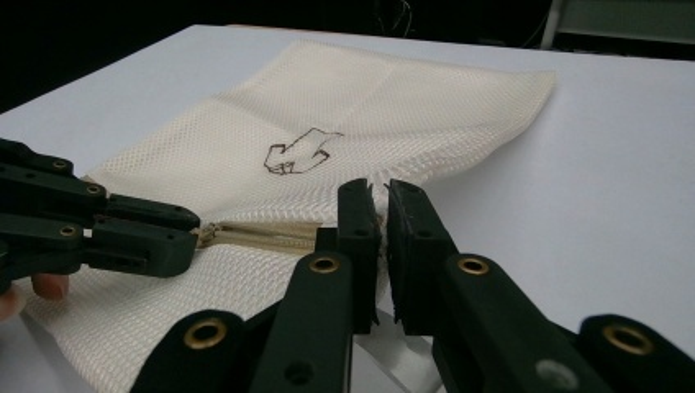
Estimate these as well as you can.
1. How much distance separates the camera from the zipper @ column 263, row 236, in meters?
0.179 meters
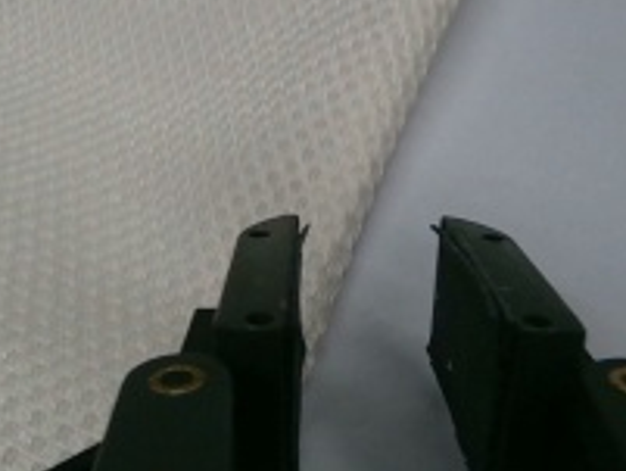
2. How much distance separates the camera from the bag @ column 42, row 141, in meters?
0.150 meters
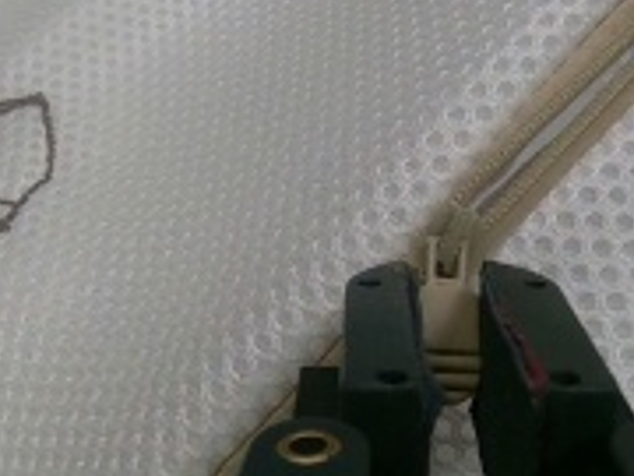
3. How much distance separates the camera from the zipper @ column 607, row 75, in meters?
0.125 meters
